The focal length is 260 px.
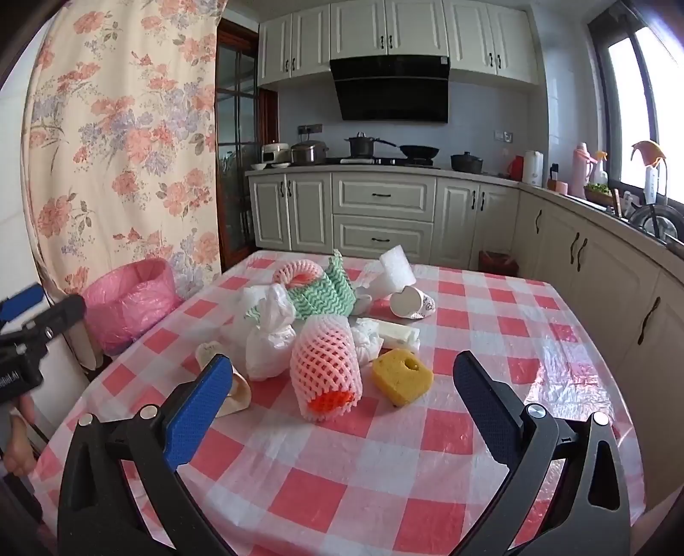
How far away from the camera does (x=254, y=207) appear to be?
210.8 centimetres

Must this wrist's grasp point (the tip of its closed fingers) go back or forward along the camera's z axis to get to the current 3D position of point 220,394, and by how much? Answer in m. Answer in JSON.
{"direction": "back", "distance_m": 0.036}

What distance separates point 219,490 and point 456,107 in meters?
2.47

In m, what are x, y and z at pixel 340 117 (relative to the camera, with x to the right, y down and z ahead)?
(-0.026, -1.471, 2.022)

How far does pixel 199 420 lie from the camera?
7.4 cm

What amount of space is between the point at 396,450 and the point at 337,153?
7.769 ft

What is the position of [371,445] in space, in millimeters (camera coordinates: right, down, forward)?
(28, 164, 228)

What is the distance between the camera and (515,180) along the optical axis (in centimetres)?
143.2

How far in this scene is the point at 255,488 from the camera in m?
0.18

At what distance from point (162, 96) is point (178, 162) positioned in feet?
0.80

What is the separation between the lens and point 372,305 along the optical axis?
18.20 inches

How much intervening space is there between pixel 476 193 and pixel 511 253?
0.48 m

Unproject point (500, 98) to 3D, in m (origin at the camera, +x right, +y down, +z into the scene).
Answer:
(1.315, -1.546, 1.514)

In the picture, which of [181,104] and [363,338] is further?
[181,104]

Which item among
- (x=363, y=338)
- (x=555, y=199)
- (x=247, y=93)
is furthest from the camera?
(x=247, y=93)

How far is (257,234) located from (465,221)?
5.540 feet

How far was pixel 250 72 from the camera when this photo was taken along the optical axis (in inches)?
71.56

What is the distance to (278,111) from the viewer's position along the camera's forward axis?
2.20 metres

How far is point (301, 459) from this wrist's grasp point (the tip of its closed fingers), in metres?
0.17

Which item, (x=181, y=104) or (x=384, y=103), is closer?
(x=181, y=104)

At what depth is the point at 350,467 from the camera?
20.7 centimetres

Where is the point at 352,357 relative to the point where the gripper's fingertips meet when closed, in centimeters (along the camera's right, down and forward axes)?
(0.8, 3.7, 12.5)

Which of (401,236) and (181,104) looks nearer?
(181,104)

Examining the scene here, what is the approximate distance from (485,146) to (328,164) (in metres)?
1.32

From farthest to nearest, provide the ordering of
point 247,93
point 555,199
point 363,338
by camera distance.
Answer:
point 247,93 → point 555,199 → point 363,338

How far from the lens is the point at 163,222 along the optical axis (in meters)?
0.66

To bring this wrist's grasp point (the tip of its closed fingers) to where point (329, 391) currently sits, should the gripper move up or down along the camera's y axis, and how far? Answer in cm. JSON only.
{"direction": "down", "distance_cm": 6.3}
